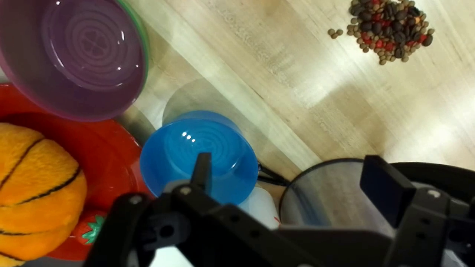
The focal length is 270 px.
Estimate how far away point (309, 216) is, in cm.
29.5
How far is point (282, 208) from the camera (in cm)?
34.3
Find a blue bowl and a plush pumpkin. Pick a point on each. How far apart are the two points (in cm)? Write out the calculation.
Blue bowl: at (208, 139), depth ≈ 31.3 cm
Plush pumpkin: at (37, 193), depth ≈ 25.3 cm
Difference in the image plane ≈ 16.0 cm
Depth difference = 31.3 - 25.3 = 6.0 cm
Distance = √(difference in the image plane² + depth difference²) = √(16.0² + 6.0²) = 17.1 cm
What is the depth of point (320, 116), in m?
0.298
